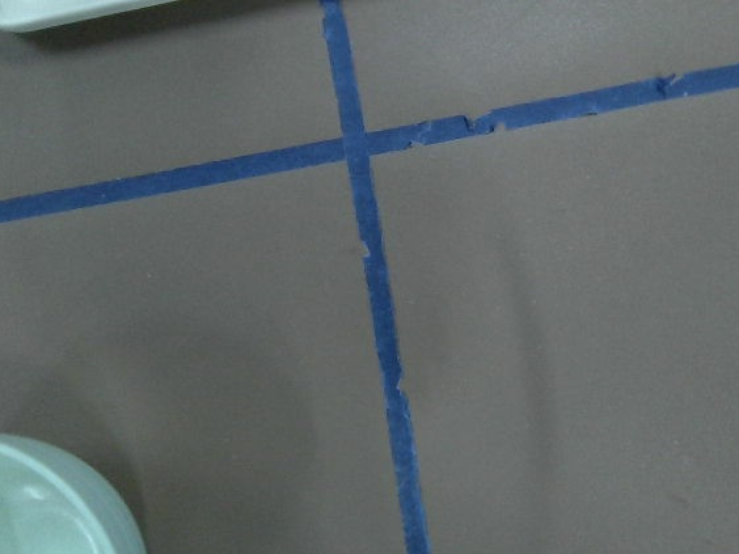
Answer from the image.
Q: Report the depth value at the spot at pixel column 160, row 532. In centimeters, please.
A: ~26.6 cm.
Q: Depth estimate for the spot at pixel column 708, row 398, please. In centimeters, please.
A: ~24.5 cm.
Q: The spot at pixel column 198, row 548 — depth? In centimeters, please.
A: ~26.5 cm.
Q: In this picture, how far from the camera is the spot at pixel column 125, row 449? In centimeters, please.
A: ~26.8 cm.
